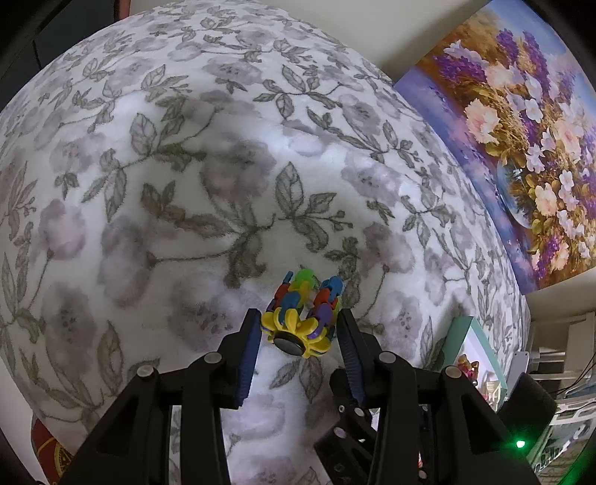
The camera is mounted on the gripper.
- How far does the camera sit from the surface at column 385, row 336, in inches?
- 8 in
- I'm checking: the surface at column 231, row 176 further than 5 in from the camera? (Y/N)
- Y
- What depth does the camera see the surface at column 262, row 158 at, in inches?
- 7 in
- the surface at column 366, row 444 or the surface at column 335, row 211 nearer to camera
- the surface at column 366, row 444
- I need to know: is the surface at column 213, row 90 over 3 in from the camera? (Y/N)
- Y
